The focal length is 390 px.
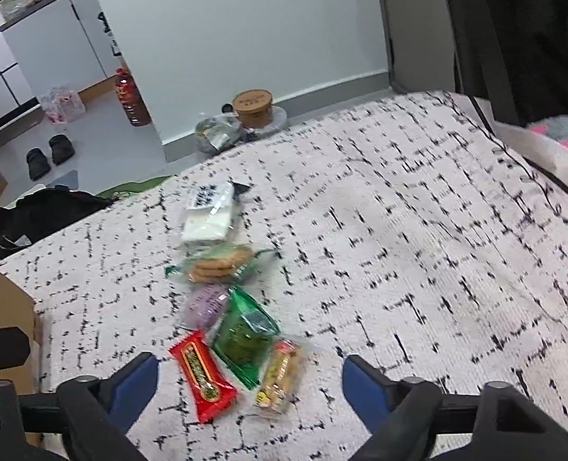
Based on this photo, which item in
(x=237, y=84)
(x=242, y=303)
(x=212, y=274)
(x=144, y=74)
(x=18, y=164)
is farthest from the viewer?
(x=18, y=164)

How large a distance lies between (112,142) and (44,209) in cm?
75.0

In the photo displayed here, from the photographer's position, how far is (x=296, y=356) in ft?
0.827

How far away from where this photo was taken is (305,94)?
1.427m

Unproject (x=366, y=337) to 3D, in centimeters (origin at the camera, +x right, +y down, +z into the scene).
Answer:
(5.9, 7.3, 26.4)

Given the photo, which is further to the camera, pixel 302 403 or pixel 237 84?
pixel 237 84

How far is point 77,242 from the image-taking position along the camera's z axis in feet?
1.384

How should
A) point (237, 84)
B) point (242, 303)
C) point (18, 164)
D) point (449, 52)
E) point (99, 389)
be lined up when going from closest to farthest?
1. point (99, 389)
2. point (242, 303)
3. point (449, 52)
4. point (237, 84)
5. point (18, 164)

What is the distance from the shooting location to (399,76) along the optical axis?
140.6 centimetres

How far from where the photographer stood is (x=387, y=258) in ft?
0.979

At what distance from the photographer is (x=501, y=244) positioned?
0.934ft

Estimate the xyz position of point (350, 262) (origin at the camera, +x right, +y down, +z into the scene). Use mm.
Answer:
(53, 25, 309)

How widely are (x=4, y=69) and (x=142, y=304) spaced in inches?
121.23

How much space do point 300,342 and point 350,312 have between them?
43mm

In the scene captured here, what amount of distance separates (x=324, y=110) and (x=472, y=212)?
1216mm

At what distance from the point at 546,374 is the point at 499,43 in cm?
29.8

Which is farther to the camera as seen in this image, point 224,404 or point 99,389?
point 224,404

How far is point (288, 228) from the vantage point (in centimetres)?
35.4

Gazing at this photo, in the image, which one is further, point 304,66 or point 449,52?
point 304,66

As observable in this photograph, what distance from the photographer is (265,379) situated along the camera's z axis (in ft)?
0.796

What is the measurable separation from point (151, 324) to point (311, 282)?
0.463 ft

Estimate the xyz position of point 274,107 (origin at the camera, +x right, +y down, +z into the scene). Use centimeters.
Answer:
(-2.7, -43.8, 135.4)

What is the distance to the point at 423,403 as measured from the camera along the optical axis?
0.080 meters
